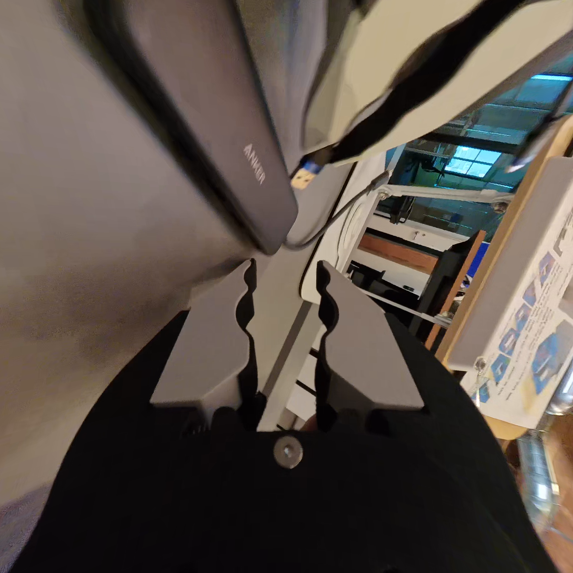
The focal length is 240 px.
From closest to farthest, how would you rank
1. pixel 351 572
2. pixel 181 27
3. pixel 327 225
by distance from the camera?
pixel 351 572, pixel 181 27, pixel 327 225

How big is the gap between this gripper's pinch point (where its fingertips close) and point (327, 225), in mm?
94

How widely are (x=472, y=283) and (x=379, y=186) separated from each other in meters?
0.171

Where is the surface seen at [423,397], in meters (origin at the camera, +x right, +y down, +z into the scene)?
(0.037, 0.030, 0.064)

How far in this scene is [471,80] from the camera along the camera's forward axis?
9.4 centimetres

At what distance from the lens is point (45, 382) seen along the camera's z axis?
0.255 feet

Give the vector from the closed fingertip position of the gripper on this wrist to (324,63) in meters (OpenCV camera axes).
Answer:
(0.014, -0.068, -0.063)

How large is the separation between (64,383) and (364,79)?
5.96 inches

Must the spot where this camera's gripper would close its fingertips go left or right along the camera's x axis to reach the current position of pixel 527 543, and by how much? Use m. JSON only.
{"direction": "right", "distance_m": 0.041}

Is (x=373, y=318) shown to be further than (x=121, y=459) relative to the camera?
Yes

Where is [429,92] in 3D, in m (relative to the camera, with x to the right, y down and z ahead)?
(0.058, -0.079, 0.098)

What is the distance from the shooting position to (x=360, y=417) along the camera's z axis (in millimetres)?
59

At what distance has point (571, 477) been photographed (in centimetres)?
268.8

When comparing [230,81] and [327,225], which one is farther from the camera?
[327,225]

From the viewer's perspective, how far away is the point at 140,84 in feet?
0.211

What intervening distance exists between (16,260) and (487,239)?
5.383m

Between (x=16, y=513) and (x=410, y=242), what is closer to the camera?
(x=16, y=513)

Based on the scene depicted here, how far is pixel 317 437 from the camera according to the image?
0.052 m

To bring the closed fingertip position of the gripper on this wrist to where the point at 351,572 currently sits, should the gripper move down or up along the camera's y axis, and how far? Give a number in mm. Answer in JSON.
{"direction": "down", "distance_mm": 58}

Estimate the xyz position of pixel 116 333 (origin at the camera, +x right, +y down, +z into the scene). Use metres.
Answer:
(-0.065, 0.018, 0.092)

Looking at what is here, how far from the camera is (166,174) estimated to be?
0.085m

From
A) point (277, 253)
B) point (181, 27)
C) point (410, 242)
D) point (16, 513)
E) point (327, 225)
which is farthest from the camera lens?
point (410, 242)

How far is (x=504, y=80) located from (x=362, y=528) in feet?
0.506

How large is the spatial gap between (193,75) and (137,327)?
90 mm

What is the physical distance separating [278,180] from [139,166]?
0.067m

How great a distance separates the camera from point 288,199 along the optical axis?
140mm

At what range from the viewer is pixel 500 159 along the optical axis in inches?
165.43
